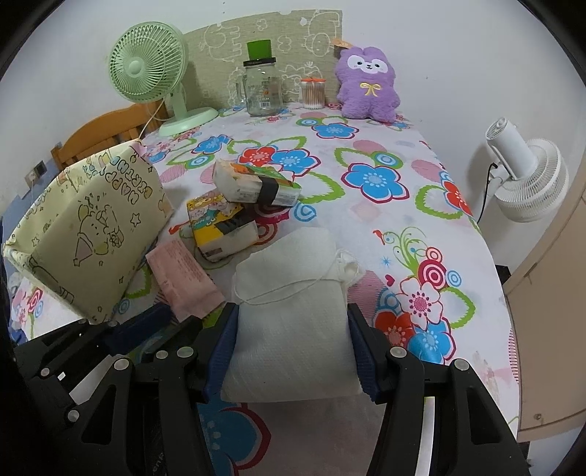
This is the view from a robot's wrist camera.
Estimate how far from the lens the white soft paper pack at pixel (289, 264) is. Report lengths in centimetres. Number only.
11.3
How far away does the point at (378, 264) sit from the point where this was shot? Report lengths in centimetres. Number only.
17.0
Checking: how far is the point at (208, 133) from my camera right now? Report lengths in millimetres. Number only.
407
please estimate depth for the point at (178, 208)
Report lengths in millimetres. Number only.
240
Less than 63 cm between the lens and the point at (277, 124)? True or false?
True.
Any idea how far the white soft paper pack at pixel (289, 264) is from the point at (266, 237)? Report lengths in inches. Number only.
3.5
